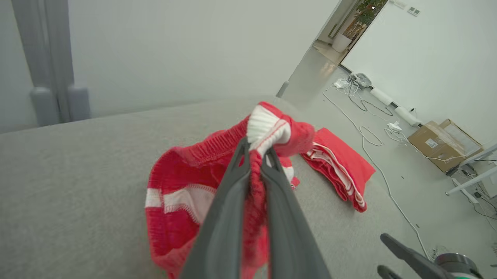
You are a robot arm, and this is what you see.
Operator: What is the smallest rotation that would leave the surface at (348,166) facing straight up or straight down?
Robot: About 20°.
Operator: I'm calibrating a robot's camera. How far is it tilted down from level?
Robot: About 36°.
